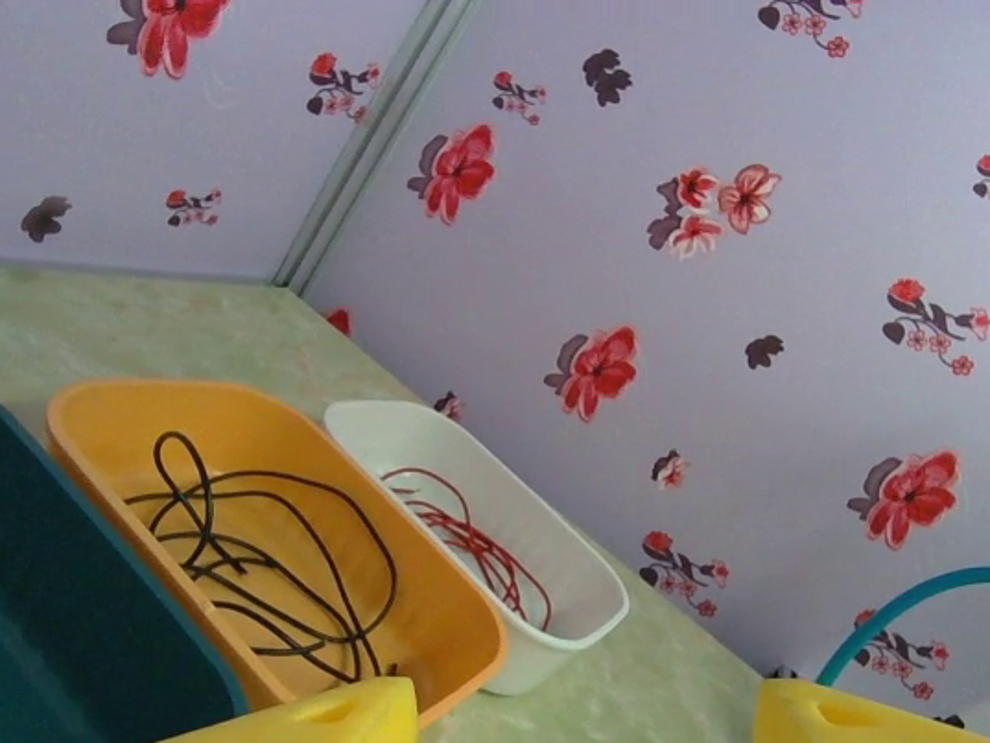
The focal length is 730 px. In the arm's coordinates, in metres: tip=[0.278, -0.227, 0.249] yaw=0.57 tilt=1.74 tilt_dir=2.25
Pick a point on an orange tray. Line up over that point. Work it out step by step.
Orange tray: pixel (98, 421)
Spot straight below the gripper: below the picture
Offset right in the picture ≈ -0.186 m
Offset up in the picture ≈ 0.271 m
Picture right, in the arm's axes = (cos(yaw), sin(yaw)) = (cos(0.57), sin(0.57)) = (0.842, 0.540)
Picture up, in the arm's axes = (-sin(yaw), cos(yaw)) = (-0.540, 0.842)
Move = offset right × picture right + offset up × picture up = -0.186 × (0.842, 0.540) + 0.271 × (-0.540, 0.842) = (-0.303, 0.128) m
New position = tip + move = (0.278, -0.227) + (-0.303, 0.128) = (-0.025, -0.099) m
Length of the move = √((-0.303)² + 0.128²) = 0.329 m
Lined up before the move (within 0.02 m)? 0.329 ≥ 0.02, so no
